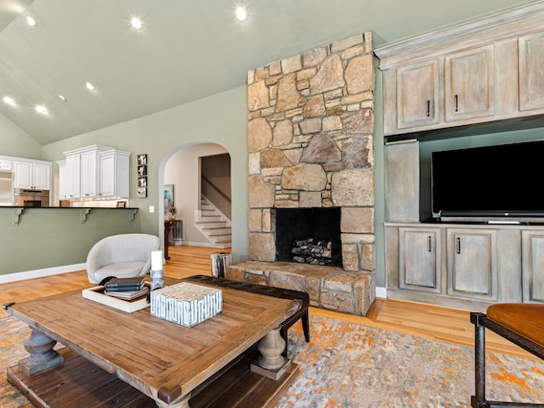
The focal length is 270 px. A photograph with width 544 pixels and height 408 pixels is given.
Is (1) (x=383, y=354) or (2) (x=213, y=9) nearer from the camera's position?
(1) (x=383, y=354)

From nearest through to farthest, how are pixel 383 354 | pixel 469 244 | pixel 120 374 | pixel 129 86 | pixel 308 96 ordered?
pixel 120 374 < pixel 383 354 < pixel 469 244 < pixel 308 96 < pixel 129 86

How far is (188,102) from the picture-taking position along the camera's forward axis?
467 cm

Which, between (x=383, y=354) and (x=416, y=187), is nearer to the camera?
(x=383, y=354)

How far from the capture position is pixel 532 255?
2535 millimetres

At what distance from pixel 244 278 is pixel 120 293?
1850mm

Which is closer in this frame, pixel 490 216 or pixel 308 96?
pixel 490 216

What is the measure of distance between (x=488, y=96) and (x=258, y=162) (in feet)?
8.45

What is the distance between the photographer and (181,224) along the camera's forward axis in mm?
8265

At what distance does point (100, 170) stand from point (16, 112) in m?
3.23

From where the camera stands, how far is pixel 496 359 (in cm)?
189

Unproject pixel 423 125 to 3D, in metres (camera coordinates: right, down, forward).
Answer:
(1.62, -0.84, 2.98)

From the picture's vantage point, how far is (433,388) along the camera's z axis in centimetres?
158

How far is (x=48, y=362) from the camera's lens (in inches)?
63.2

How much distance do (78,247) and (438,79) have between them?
5.82 m

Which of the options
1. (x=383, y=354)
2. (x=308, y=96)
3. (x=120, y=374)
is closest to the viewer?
(x=120, y=374)

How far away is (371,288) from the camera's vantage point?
298cm

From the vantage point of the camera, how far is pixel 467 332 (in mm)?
2312

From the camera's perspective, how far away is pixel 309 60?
340 centimetres

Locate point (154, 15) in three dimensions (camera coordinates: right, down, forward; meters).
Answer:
(-1.44, -2.31, 3.32)

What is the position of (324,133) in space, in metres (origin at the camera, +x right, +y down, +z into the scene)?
(0.63, -0.85, 3.30)

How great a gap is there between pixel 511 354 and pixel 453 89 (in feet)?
7.93

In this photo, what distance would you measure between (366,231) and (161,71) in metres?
3.81
